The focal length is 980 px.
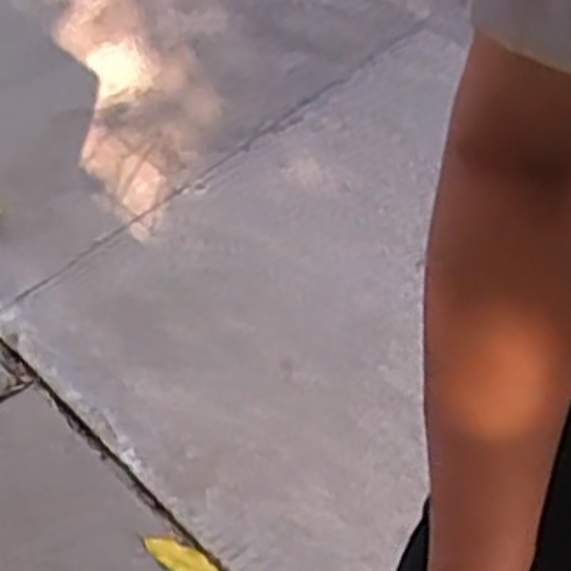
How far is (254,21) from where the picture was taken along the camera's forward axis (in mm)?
1956

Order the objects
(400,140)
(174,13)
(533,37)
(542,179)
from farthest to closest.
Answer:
(174,13)
(400,140)
(542,179)
(533,37)

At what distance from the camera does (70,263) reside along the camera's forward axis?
62.86 inches

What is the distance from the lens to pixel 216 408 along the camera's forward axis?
4.758 ft

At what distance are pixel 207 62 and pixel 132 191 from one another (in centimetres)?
34.4

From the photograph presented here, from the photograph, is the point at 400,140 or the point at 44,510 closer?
the point at 44,510

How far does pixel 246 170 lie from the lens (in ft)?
5.716

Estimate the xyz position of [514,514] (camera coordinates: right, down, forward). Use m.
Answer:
(0.110, 0.111, 0.486)

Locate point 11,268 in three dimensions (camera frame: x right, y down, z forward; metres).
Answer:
(-0.449, -0.028, 1.577)

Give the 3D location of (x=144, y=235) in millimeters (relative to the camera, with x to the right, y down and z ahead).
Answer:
(-237, -84, 1643)

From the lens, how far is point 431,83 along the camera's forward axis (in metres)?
1.888

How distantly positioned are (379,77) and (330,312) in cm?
54.8

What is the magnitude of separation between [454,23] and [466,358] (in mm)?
1637

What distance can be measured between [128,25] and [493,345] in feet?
5.407

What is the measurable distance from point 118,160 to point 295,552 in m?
0.775

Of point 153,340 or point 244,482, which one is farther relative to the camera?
point 153,340

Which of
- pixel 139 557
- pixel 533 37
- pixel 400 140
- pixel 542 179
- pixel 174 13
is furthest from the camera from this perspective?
pixel 174 13

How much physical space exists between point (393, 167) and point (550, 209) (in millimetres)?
1332

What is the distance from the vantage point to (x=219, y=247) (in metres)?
1.644

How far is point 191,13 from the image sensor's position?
197.6 centimetres

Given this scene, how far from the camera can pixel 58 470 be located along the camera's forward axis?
4.541ft

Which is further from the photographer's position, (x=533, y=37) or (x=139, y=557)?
(x=139, y=557)

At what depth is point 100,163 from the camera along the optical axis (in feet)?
5.661
